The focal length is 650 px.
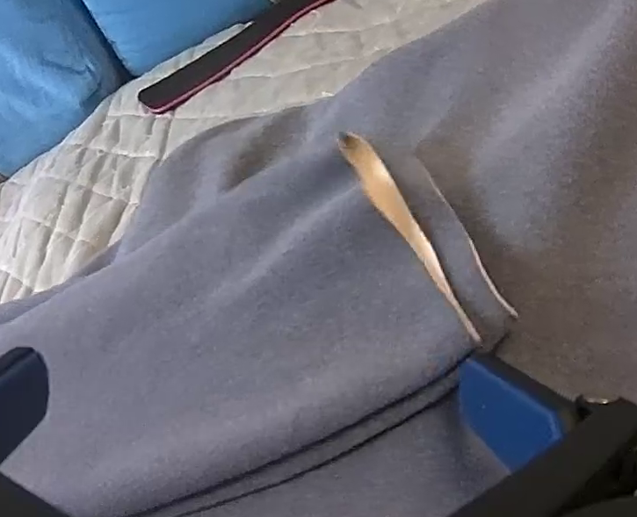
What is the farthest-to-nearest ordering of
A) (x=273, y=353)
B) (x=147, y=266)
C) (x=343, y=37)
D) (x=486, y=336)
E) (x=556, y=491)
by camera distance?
(x=343, y=37) → (x=147, y=266) → (x=273, y=353) → (x=486, y=336) → (x=556, y=491)

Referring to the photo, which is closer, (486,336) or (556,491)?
(556,491)

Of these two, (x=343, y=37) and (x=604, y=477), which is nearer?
(x=604, y=477)

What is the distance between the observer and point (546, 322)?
0.529 feet

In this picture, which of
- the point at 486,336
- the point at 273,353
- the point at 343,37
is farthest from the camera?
the point at 343,37

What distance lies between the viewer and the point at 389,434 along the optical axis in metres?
0.166

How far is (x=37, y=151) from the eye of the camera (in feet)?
2.124

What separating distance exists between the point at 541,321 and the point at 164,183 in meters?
0.182

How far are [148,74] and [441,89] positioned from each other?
0.448 metres

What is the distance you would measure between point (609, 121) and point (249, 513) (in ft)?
0.489

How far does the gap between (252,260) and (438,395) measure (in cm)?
7.7

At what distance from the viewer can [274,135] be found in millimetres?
265

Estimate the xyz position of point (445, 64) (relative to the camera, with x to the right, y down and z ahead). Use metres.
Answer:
(0.047, -0.070, 0.228)

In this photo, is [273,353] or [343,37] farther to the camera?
[343,37]

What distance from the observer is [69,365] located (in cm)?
21.2

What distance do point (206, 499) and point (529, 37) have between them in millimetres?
181

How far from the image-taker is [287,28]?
1.648 ft

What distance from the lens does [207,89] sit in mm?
510

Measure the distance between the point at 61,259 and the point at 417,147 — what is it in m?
0.286

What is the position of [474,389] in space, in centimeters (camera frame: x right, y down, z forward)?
(3.1, 2.6, 12.4)

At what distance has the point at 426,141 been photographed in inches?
8.32

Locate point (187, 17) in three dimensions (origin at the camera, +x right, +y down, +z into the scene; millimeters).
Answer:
(-122, -228, 580)

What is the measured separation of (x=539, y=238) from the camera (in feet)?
0.561
